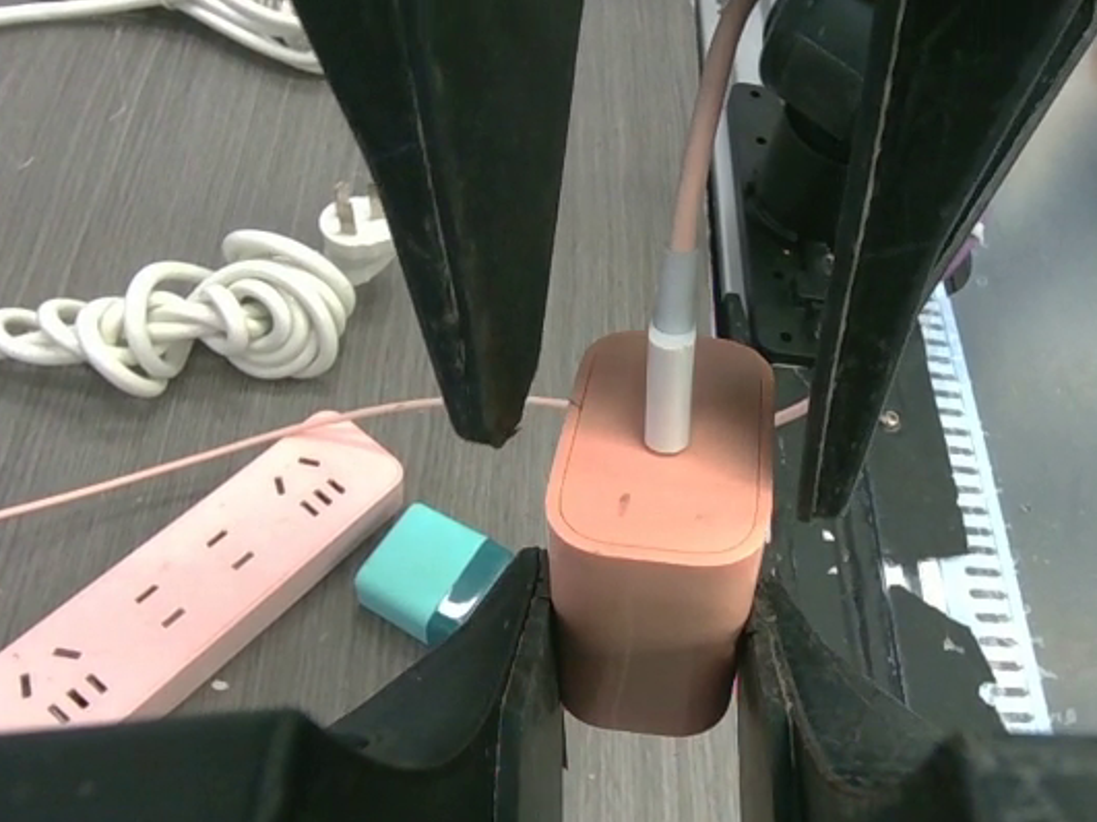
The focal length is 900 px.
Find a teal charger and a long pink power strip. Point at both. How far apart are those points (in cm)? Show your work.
Teal charger: pixel (432, 566), depth ≈ 32.4 cm
Long pink power strip: pixel (104, 666), depth ≈ 28.2 cm
Gap across the image ≈ 9.8 cm
Depth gap = 32.4 − 28.2 = 4.2 cm
Straight-line distance = √(gap across the image² + depth gap²) = √(9.8² + 4.2²) = 10.7 cm
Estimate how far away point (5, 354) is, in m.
0.333
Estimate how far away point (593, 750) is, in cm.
33.2
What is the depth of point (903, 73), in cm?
7.9
